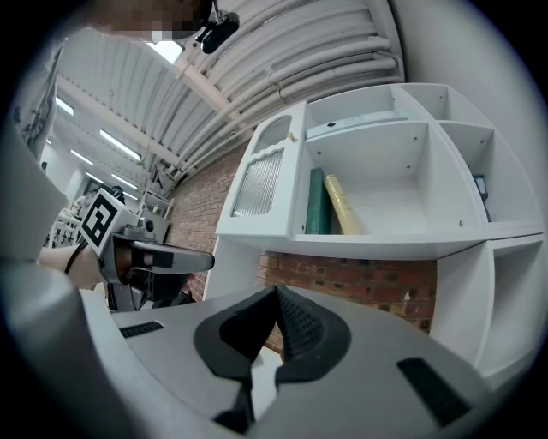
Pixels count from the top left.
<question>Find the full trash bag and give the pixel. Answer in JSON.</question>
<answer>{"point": null}</answer>
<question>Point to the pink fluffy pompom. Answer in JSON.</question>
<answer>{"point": null}</answer>
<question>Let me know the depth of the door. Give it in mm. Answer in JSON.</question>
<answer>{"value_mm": 411}</answer>
